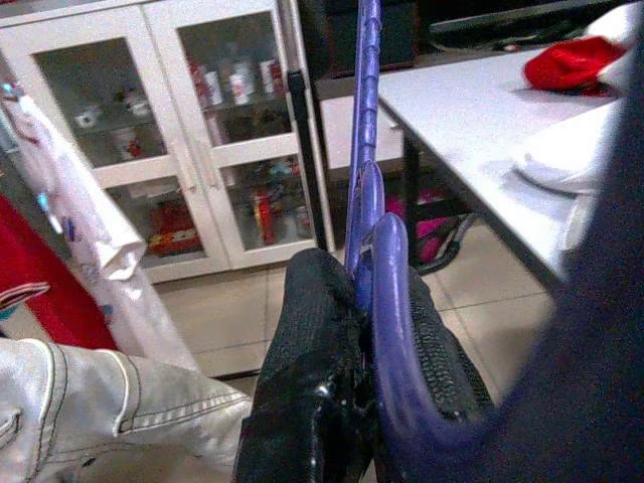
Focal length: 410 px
Input: i need the depth for point (178, 97)
(in inches) Roughly is fine.
Output: about 41 inches
Input: camera to point (501, 451) distance pls
(in inches) Roughly is fine.
Output: about 2 inches
Input: Depth estimate for point (100, 302), please. (in inches) Roughly is fine.
Output: about 31 inches
Input: How far apart are point (100, 302) and point (222, 113) in real space, point to point? (in inches) Roughly is fine.
Output: about 23 inches
Input: Tell me how much more distant point (222, 113) is than point (431, 328). (in inches) Roughly is fine.
Output: about 41 inches
